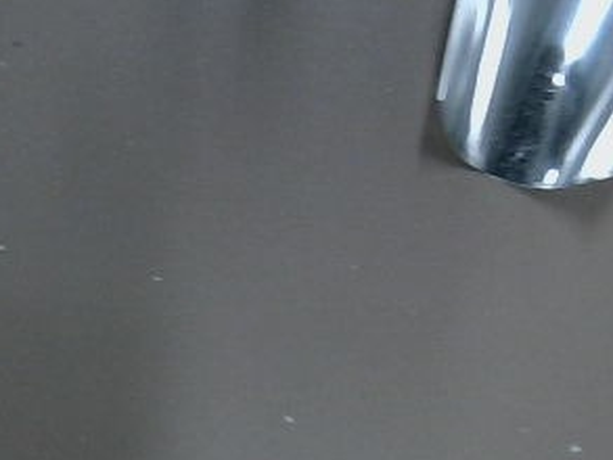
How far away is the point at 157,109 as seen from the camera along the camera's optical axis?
1.126ft

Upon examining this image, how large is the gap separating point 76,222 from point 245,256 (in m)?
0.061

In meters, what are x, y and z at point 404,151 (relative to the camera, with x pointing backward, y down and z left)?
(-0.348, -0.028, -0.035)

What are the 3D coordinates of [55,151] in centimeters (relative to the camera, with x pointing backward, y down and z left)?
(-34.0, -2.7, 8.8)

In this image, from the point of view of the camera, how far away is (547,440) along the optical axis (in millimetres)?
345

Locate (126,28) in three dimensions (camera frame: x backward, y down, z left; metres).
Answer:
(-0.344, -0.071, 0.063)

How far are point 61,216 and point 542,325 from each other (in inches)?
6.90

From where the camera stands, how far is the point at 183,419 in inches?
13.26

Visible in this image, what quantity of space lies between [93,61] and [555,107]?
0.161m

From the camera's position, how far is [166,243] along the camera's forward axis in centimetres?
34.0

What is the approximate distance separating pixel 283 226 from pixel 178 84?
0.062 metres

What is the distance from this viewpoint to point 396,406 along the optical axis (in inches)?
13.47

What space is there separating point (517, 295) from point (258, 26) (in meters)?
0.133

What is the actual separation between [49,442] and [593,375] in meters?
0.195

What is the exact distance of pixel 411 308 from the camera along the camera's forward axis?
1.131 feet

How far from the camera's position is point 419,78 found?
1.148 feet

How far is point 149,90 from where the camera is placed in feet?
1.127

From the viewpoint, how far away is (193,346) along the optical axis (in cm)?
33.9
